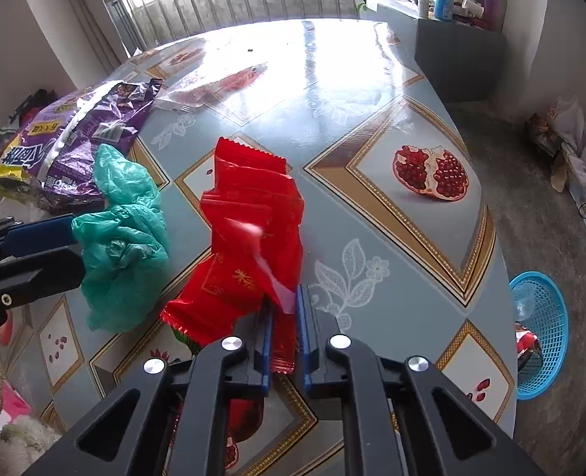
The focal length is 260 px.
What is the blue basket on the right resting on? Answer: The blue basket is resting on the floor next to the table.
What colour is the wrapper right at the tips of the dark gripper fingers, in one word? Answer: Red
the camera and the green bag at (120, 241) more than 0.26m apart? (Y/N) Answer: N
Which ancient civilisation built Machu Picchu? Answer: The Inca
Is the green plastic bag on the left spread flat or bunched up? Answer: Bunched up
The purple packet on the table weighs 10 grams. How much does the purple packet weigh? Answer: The purple packet weighs 10 grams.
